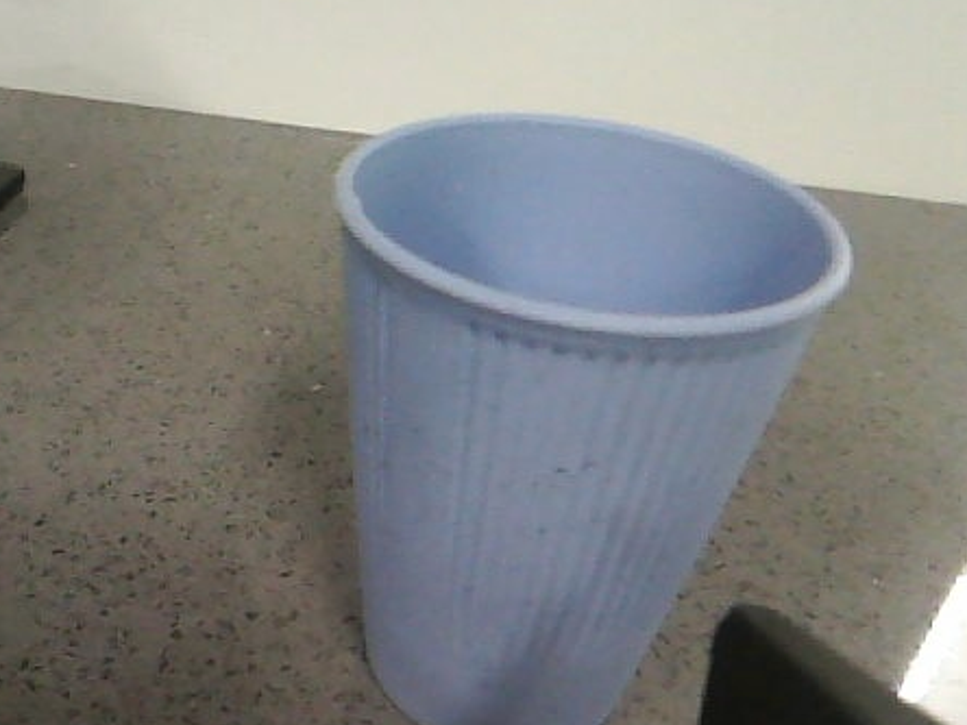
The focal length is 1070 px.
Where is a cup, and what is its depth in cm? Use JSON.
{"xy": [506, 582], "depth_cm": 17.6}
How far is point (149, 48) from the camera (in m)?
0.48
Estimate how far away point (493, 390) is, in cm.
15.4
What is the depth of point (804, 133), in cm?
46.4
